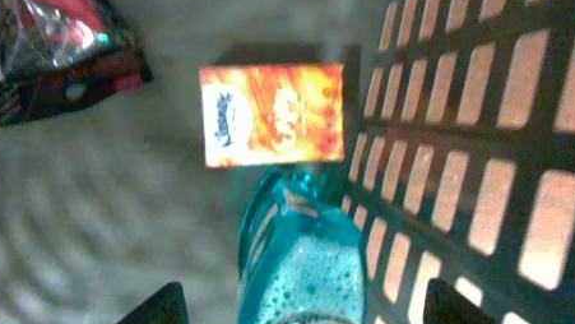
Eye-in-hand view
Estimate the distance between the camera and pixel (566, 218).
A: 88 millimetres
B: 167 millimetres
A
Work out which of pixel (400, 156) and pixel (300, 119) is closer to the camera.
A: pixel (300, 119)
B: pixel (400, 156)
B
Depth of pixel (93, 116) from the viewer?
A: 237 millimetres
B: 157 millimetres
A
Can you measure pixel (566, 218) to pixel (323, 58)?
A: 175 millimetres
B: 281 millimetres
A
Camera distance of pixel (152, 59)?
A: 332 millimetres
B: 236 millimetres
B
Range to pixel (245, 27)?
A: 237 millimetres
B: 903 millimetres
C: 463 millimetres
A
